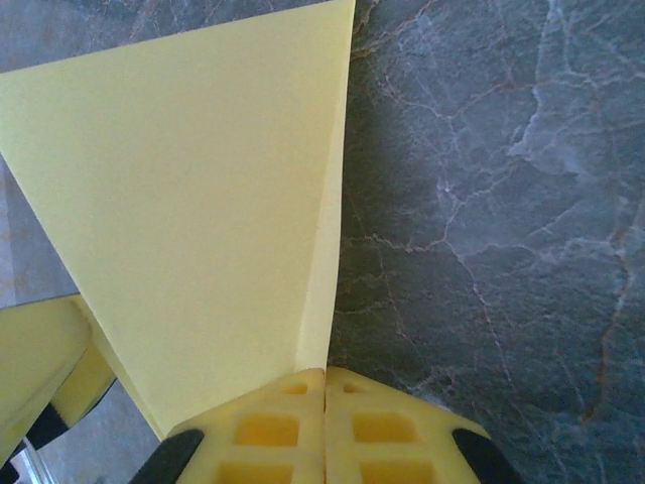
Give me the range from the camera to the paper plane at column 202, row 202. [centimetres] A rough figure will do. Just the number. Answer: 12
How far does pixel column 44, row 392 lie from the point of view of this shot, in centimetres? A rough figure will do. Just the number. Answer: 11
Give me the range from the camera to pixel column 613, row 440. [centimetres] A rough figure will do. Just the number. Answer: 7
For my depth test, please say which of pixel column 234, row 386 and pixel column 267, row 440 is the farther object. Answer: pixel column 234, row 386
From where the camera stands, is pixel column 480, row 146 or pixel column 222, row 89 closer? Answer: pixel column 480, row 146
